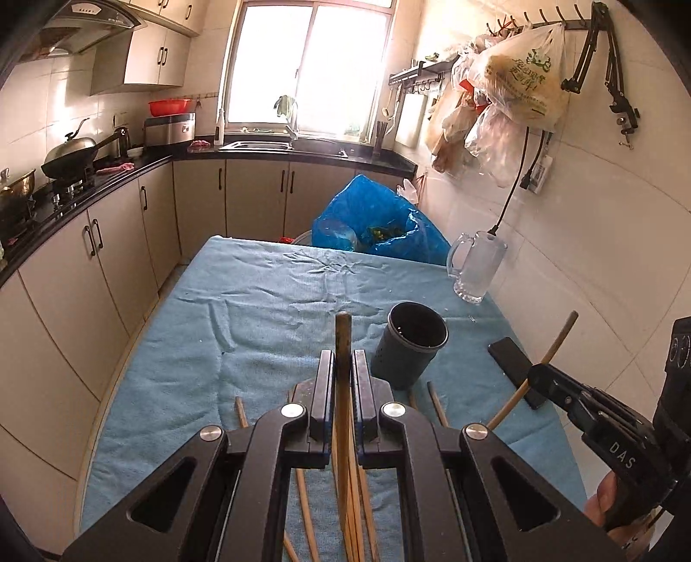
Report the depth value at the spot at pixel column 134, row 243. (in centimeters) 98.0
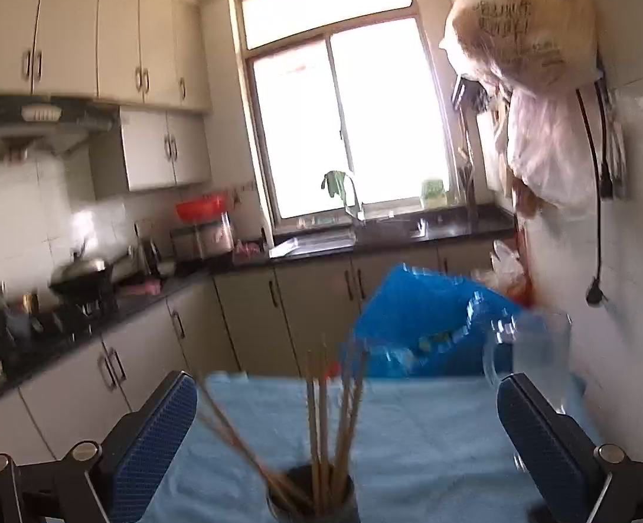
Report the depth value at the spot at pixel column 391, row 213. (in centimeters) 203.9
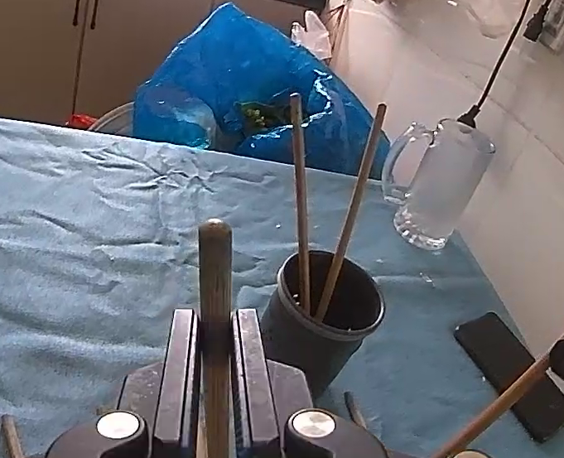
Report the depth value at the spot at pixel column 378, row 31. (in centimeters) 115.9
